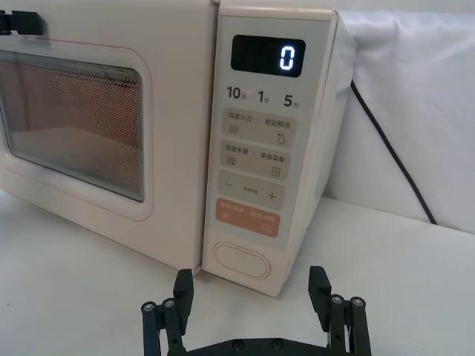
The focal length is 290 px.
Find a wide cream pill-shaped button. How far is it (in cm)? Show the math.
Pixel: (239, 259)
Opposite edges: (213, 249), (270, 271)
Size in the image = √((270 − 213)² + (271 − 249)²) = 61 px
True size ≈ 5.7 cm
Distance from the camera = focal length × true size / size in the image = 290 × 5.7 / 61 = 27.1 cm
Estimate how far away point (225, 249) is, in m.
0.273
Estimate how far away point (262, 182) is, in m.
0.235
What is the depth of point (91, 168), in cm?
32.1
